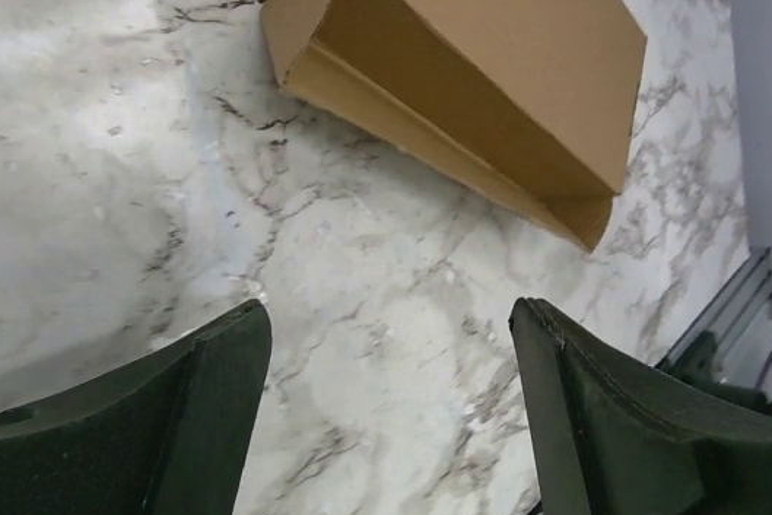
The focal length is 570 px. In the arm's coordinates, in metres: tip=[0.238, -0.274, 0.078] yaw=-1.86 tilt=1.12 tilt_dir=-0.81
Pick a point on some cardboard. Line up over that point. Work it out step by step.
Cardboard: at (445, 13)
Where the gripper would land: (257, 297)
Gap right in the image ≈ 0.035 m
Gap up in the image ≈ 0.093 m
Image right, in the arm's axes = (cos(yaw), sin(yaw)) = (cos(-1.86), sin(-1.86)) = (-0.285, -0.958)
Image up, in the arm's axes = (-sin(yaw), cos(yaw)) = (0.958, -0.285)
Move = gap right * image right + gap up * image up = 0.035 * (-0.285, -0.958) + 0.093 * (0.958, -0.285) = (0.079, -0.060) m
New position = tip + move = (0.238, -0.274) + (0.079, -0.060) = (0.317, -0.334) m
Length of the move = sqrt(0.079^2 + (-0.060)^2) = 0.099 m
Lined up before the move (within 0.02 m)? 0.099 >= 0.02, so no
